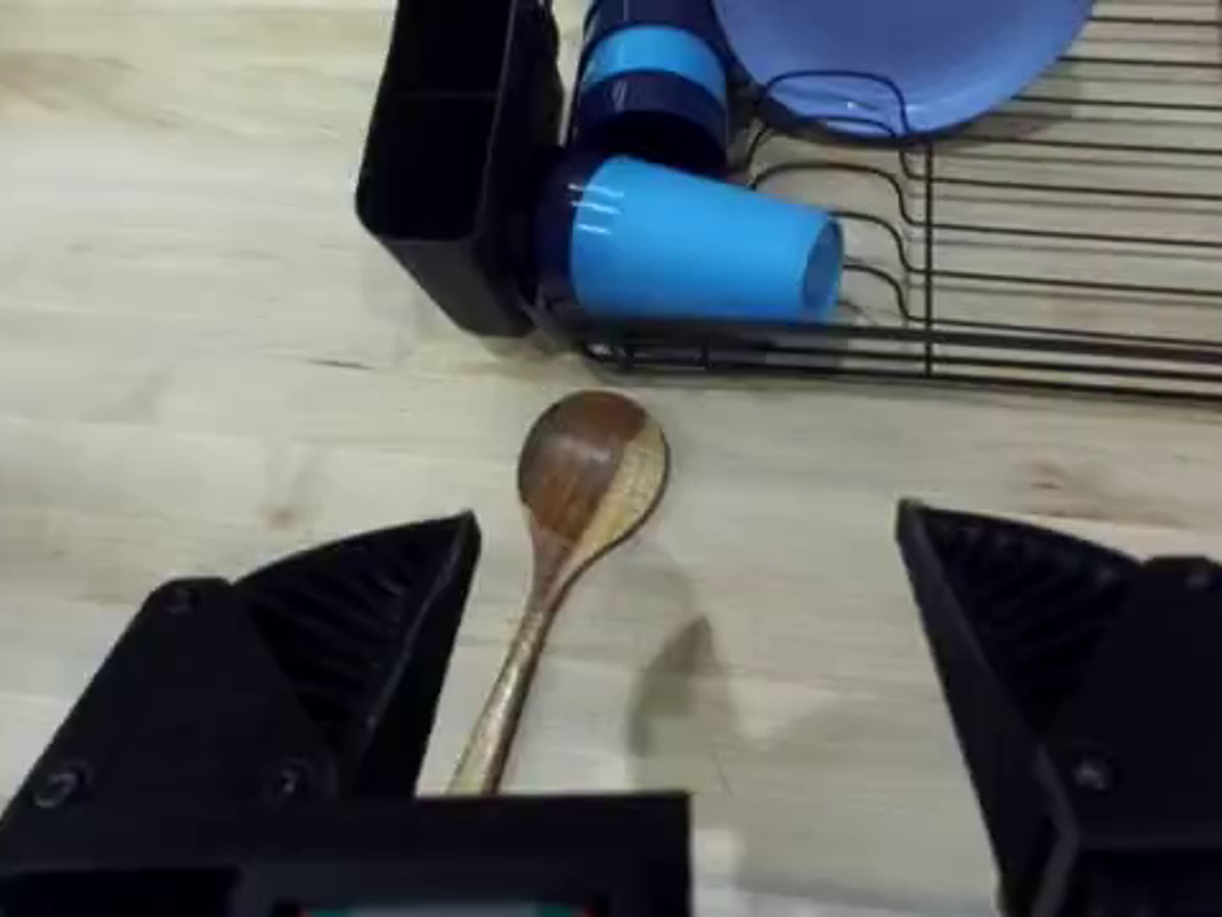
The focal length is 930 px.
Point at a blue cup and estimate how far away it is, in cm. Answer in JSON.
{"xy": [668, 245], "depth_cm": 38.7}
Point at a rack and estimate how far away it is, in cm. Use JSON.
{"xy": [1164, 240], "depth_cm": 47.7}
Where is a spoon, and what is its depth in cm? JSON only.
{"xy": [594, 462], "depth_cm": 44.5}
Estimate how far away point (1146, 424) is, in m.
0.45
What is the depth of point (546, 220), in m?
0.40
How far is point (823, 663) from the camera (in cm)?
42.7
